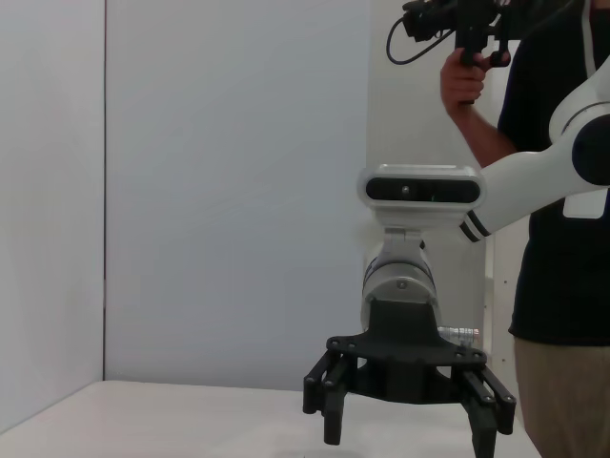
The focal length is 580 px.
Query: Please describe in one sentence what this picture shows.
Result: A white robot arm with a black gripper and a mounted camera extends over a white surface, while a person in a dark shirt stands at the right holding up a black device in front of pale panels.
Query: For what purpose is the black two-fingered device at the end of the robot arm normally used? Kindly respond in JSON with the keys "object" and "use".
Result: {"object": "robot gripper", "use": "grasping and holding objects"}
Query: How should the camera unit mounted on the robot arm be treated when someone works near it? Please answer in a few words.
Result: Avoid touching or bumping its lenses.
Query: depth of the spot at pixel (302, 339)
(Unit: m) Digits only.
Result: 0.856
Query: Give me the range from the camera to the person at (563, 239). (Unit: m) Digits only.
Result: 0.956
